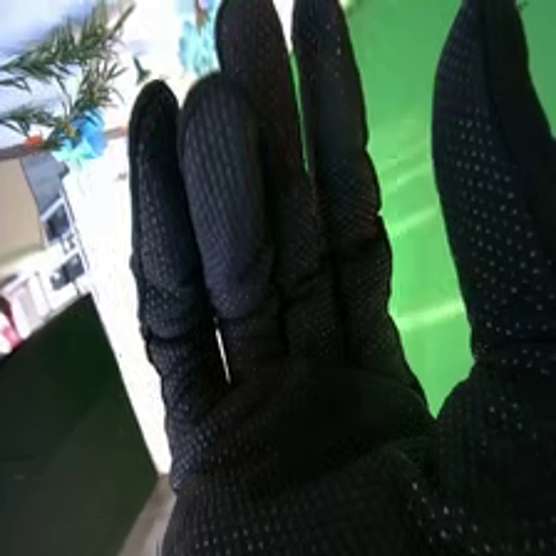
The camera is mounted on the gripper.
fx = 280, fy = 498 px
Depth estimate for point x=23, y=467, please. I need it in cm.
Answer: Approx. 56.6 cm
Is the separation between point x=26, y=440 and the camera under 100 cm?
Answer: Yes
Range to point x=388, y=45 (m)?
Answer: Approx. 0.716 m
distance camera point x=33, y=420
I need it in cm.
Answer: Approx. 59.1 cm
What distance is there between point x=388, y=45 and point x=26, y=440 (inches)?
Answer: Approx. 38.2 in
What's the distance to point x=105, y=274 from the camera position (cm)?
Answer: Approx. 324.8 cm
